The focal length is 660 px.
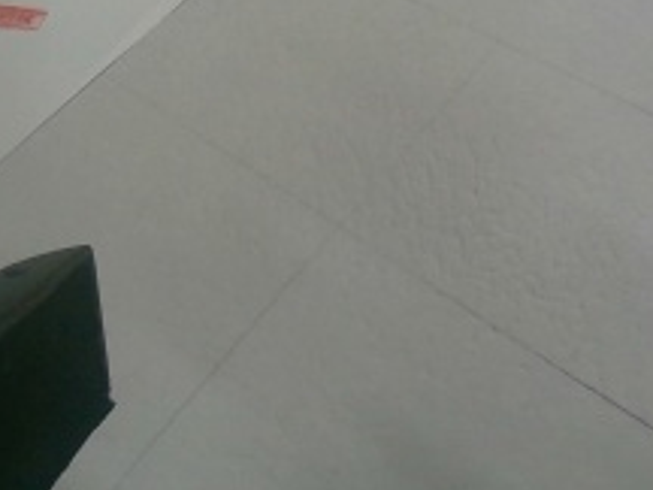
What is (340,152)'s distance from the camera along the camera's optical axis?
21.0 centimetres

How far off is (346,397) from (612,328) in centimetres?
7.4

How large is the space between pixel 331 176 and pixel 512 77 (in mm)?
72

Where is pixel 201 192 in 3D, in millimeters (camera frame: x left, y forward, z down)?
(39, 208, -17)

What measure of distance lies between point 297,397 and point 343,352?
1.7cm

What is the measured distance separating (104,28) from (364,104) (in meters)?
0.104

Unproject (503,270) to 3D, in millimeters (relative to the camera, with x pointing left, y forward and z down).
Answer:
(-51, 185, 7)

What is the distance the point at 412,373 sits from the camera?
174mm

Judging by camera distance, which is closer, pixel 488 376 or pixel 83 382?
pixel 83 382

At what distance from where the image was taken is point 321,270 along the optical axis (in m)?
0.191

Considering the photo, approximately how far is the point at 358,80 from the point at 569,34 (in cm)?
7.7

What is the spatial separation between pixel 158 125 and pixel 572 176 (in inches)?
5.32

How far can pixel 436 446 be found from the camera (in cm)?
16.5

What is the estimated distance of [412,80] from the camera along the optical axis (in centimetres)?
22.1

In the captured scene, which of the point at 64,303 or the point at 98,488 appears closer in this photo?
the point at 64,303

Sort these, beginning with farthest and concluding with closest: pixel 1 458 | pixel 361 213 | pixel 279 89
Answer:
1. pixel 279 89
2. pixel 361 213
3. pixel 1 458

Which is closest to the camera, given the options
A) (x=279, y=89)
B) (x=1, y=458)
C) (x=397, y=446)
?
(x=1, y=458)

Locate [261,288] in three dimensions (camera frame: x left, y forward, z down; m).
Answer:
(0.018, 0.190, 0.012)

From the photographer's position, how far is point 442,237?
19.2 centimetres

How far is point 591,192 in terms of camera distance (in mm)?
194

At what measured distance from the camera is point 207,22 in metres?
0.243

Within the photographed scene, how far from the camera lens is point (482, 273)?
0.609 ft

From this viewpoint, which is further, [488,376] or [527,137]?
[527,137]
